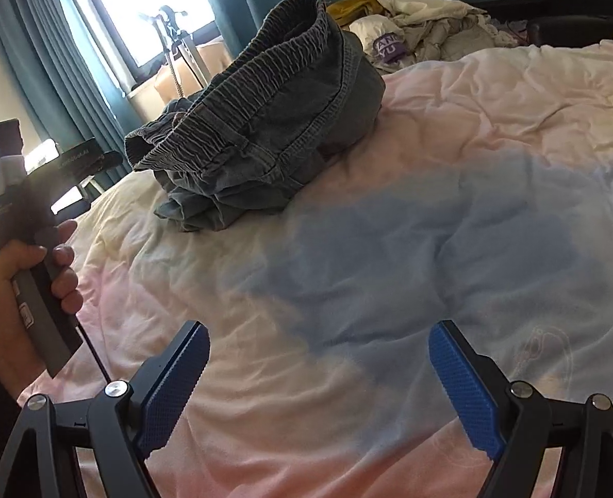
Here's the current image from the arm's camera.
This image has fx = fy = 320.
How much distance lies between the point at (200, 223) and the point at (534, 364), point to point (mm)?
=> 349 millimeters
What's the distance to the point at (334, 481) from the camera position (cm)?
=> 12.7 centimeters
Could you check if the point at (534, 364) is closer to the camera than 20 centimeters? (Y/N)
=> Y
